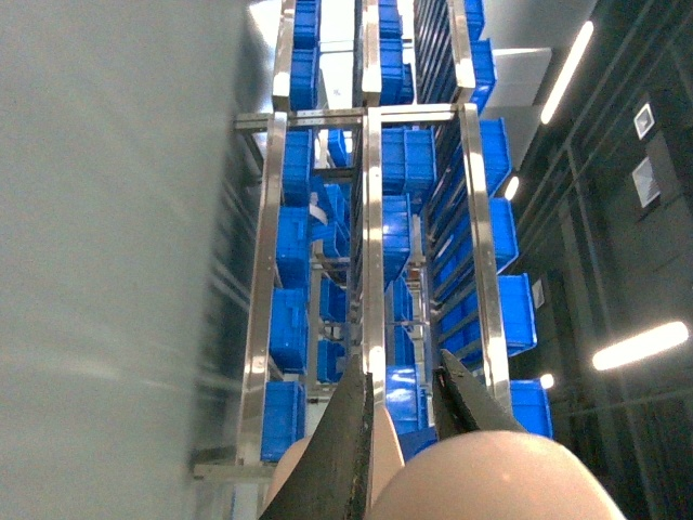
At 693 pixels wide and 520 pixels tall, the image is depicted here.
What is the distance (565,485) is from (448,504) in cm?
1.6

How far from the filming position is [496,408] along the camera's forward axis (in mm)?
83

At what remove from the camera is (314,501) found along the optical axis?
0.067m

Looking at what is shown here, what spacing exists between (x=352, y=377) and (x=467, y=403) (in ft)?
0.082

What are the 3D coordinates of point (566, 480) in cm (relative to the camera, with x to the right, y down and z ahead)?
(2.8, 2.9, 5.8)

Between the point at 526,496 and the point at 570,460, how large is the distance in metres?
0.011

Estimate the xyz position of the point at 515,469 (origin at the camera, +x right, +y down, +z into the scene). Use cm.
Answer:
(2.2, 2.8, 6.0)

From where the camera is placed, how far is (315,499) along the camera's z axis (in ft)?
0.220

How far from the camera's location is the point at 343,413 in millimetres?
80

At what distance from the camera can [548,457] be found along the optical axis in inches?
2.46

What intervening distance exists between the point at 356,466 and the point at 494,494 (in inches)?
0.95

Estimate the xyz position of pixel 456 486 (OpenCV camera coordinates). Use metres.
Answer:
(0.014, 0.030, 0.060)

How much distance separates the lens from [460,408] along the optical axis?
84 millimetres

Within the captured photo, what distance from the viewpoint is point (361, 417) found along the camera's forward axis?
0.082 meters

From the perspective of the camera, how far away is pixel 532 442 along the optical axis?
0.065 metres

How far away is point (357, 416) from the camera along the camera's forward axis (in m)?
0.082
